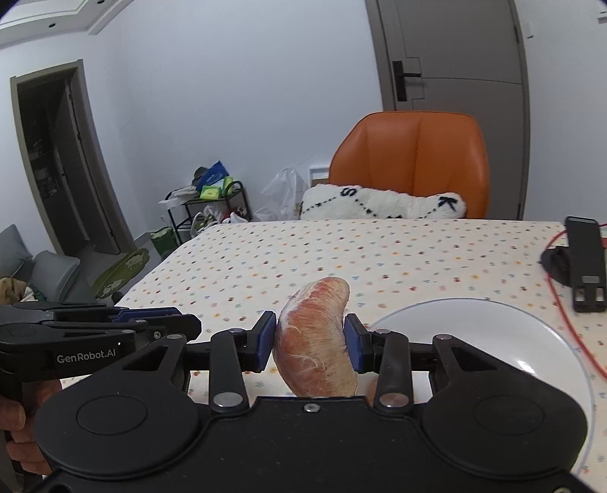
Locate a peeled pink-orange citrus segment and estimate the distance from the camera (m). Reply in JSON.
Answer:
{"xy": [313, 341], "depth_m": 0.119}

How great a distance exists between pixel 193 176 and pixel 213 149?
0.311 metres

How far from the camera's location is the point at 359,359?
0.096 m

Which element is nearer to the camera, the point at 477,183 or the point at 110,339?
the point at 110,339

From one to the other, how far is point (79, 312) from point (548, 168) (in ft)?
5.481

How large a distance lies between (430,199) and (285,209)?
1.101 m

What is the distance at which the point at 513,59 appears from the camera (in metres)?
0.979

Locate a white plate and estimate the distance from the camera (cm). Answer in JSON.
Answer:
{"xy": [531, 341], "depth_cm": 17.3}

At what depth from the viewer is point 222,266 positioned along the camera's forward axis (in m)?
0.431

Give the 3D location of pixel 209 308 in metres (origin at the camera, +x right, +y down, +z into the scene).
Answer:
(-0.131, 0.073, 0.340)

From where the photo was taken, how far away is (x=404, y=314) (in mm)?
226

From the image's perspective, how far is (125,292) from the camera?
178.5 centimetres

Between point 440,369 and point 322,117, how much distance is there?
5.532 ft

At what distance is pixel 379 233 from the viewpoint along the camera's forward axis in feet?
1.436

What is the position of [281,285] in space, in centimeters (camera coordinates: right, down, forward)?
(-3.9, 4.4, 35.8)

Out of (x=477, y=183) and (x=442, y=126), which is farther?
(x=442, y=126)

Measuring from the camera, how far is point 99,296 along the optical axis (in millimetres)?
1790

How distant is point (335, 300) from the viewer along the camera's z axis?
144mm

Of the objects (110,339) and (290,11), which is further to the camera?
(290,11)

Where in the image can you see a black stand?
[584,262]
